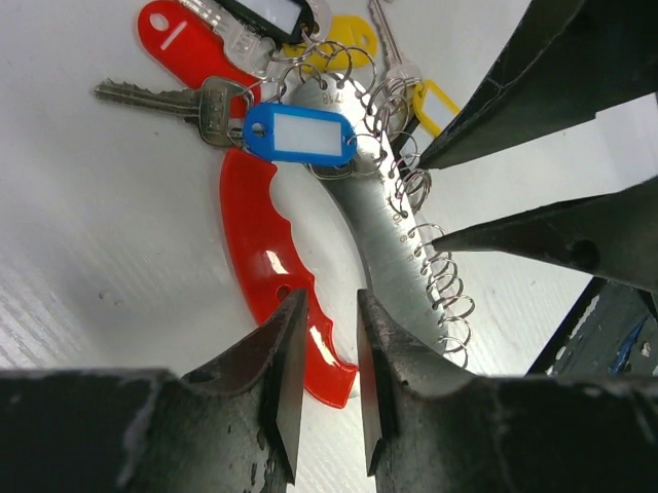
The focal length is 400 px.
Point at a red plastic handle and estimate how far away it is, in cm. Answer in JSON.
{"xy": [270, 269], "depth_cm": 15.7}
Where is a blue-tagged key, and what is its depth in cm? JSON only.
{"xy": [280, 133], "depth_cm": 15.4}
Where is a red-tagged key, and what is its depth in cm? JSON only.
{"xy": [175, 35], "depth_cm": 14.0}
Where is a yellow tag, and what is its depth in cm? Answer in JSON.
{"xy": [348, 30], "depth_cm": 17.7}
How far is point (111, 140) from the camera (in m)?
0.131
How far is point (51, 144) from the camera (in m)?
0.123
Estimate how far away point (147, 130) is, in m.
0.137
